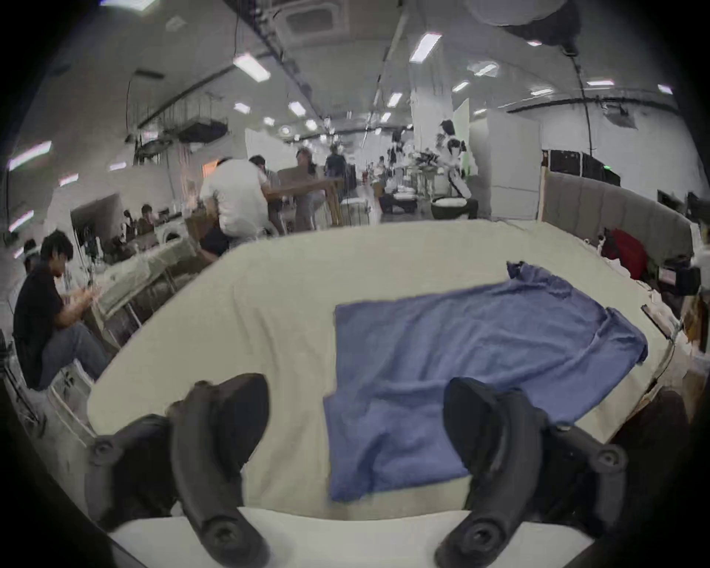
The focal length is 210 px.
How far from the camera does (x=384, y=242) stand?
0.832 metres

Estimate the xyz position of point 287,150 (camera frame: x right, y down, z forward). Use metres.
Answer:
(-2.595, -5.142, 6.766)

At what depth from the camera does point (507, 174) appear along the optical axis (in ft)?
7.678

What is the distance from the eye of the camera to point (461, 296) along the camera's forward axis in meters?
0.434

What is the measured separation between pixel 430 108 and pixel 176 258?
635.5 cm

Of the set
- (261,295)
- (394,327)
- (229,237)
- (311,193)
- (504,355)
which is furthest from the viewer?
(311,193)

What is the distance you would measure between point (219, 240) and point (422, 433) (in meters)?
1.663

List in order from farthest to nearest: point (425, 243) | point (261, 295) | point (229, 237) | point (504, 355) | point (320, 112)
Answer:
point (320, 112) → point (229, 237) → point (425, 243) → point (261, 295) → point (504, 355)

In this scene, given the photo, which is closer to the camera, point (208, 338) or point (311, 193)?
point (208, 338)

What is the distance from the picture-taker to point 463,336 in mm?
329

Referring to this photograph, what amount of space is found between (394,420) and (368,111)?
27.678 feet

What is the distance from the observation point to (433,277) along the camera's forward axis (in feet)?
1.766

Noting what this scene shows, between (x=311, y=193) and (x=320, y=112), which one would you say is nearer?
(x=311, y=193)

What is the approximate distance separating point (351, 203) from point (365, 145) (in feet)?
18.505

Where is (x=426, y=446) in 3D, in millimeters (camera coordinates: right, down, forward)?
(82, 188, 189)

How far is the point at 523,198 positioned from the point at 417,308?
137.95 inches

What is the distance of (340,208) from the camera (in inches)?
95.45

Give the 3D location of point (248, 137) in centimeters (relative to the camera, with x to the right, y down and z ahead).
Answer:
(-339.7, -467.0, 504.3)

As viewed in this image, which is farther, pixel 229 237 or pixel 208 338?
pixel 229 237

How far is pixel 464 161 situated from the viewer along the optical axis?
281.9 cm

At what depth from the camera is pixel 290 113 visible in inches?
222.26

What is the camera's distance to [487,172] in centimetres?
251.8

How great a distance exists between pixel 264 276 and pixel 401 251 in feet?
1.578
